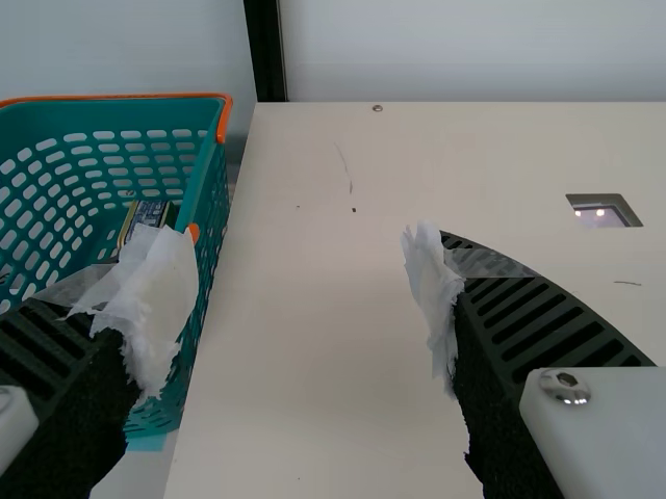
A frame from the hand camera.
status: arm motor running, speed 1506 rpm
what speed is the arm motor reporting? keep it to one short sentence the arm motor is reporting 1506 rpm.
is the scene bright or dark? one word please bright
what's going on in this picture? a gripper with two black slotted fingers, each with torn whitish material at the tip, is over a pale tabletop next to a teal plastic basket with an orange rim.
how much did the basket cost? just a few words can't tell from a photo
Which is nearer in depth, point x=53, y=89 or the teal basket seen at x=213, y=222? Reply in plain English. Closer: the teal basket seen at x=213, y=222
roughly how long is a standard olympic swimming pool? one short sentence an olympic swimming pool is 50 metres long.
